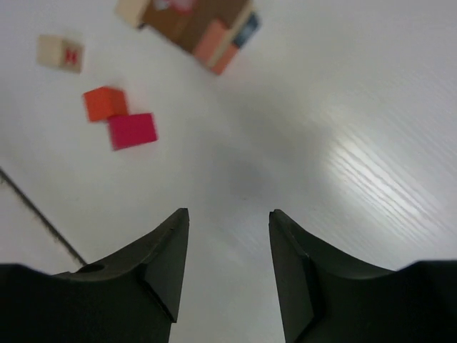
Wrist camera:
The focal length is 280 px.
Q1. If the aim is to nudge the magenta block at (133,130) so it ends up further from the brown block at (208,10), should the gripper contact the magenta block at (133,130) on its left or right side from the camera's perspective?
A: right B: left
A1. A

Q2. Moving the center of a region of interest from the pale wood block at (61,53) over to the magenta block at (133,130), is the horizontal move to the right or left?
A: left B: right
A2. B

Q3. Numbering the items starting from the image's left edge, which gets number 1, the brown block at (208,10) or the red-orange cube at (105,101)?
A: the red-orange cube B: the brown block
A3. A

Q4. Would the test x < width / 2 evaluate to true for the pale wood block at (61,53)?
A: no B: yes
A4. B

